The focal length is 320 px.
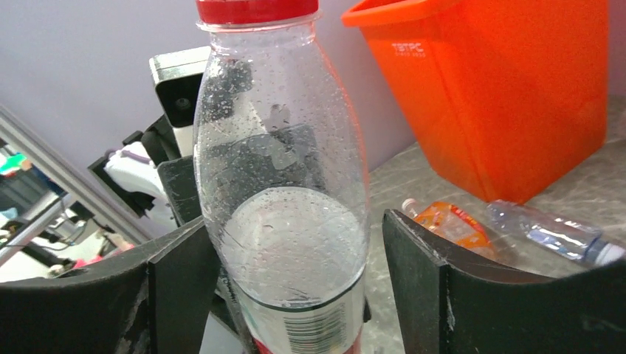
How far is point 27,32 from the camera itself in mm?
562

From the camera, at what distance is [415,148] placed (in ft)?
2.706

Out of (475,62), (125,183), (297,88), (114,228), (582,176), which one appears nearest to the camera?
(297,88)

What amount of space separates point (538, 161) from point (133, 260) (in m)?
0.585

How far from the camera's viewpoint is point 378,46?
1.792 feet

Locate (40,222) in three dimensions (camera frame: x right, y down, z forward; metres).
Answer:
(-1.166, 0.196, 1.329)

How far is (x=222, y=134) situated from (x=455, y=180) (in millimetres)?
631

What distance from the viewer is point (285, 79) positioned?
8.1cm

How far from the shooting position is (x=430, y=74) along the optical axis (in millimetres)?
456

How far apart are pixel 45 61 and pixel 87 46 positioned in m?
0.080

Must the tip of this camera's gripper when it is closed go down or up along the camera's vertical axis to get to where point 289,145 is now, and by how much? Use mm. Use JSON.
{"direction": "up", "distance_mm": 27}

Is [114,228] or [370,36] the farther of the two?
[114,228]

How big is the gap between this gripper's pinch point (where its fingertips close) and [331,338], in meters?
0.055

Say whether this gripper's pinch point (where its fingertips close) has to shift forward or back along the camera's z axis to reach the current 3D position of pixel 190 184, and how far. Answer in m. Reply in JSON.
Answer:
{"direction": "forward", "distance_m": 0.037}

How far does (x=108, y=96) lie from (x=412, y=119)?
23.75 inches

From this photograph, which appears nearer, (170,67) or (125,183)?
(170,67)

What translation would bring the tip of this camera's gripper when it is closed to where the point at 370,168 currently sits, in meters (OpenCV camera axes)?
(0.144, -0.038, 0.712)

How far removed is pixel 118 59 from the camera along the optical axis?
60.6 cm

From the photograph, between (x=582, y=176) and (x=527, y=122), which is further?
(x=582, y=176)

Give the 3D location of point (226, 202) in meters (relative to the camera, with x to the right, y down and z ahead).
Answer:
(-0.026, 0.008, 0.091)

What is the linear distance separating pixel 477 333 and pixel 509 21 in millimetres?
435

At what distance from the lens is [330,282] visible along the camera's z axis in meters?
0.100

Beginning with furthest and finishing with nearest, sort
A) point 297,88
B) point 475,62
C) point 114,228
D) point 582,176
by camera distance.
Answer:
point 114,228 → point 582,176 → point 475,62 → point 297,88

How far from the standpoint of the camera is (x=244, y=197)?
0.089 metres

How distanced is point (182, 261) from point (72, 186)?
0.737 metres

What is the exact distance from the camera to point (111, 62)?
1.989ft

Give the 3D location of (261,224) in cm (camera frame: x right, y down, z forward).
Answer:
(-1.6, 1.4, 9.0)
